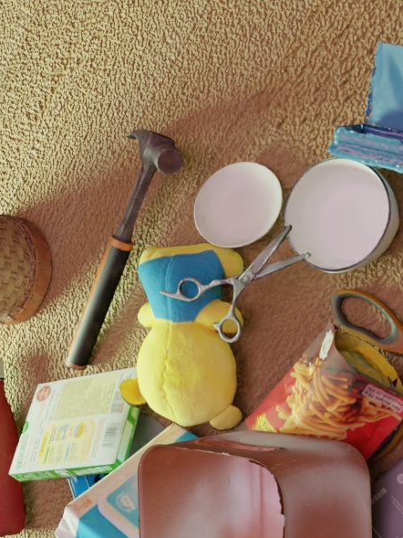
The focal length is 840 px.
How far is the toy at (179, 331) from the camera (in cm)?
95.3
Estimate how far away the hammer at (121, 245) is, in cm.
102.2
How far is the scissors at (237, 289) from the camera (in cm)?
87.5
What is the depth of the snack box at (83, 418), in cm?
102.6
